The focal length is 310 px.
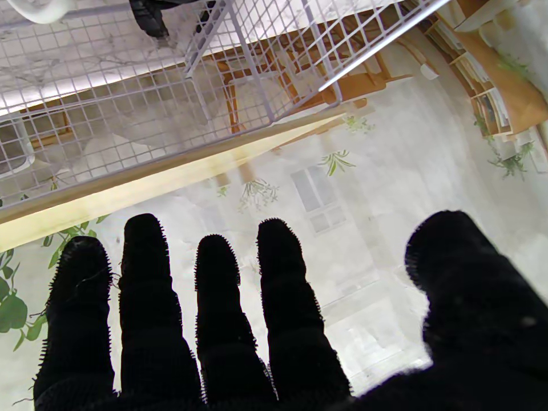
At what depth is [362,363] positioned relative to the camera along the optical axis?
0.697m

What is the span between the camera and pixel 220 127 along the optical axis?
0.690 metres

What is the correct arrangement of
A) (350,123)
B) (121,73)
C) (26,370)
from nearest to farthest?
1. (121,73)
2. (26,370)
3. (350,123)

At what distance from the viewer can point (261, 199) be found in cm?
69.0

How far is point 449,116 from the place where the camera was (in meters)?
0.864

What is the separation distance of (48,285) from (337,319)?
598 millimetres

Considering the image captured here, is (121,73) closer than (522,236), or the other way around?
(121,73)

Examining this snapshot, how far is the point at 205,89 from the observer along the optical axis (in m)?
0.693

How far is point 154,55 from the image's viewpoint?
412mm

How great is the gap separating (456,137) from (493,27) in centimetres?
46.3

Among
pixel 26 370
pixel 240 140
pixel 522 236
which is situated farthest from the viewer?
pixel 522 236

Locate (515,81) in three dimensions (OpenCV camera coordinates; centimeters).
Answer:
(68.1, -35.2, 97.2)

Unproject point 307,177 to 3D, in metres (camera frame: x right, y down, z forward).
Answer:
(0.073, -0.063, 0.729)

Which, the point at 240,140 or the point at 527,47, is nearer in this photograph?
the point at 240,140

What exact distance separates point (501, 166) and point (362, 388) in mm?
678

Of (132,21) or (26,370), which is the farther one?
(26,370)

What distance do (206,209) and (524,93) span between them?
37.61 inches

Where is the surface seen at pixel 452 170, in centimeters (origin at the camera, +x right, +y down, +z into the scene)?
(43.9, -8.7, 83.5)

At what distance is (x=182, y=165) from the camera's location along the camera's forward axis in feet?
0.646

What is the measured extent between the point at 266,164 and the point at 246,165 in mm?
48

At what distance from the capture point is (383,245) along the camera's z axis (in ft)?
2.443

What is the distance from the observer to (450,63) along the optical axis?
925 mm

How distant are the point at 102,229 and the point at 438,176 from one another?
0.790m
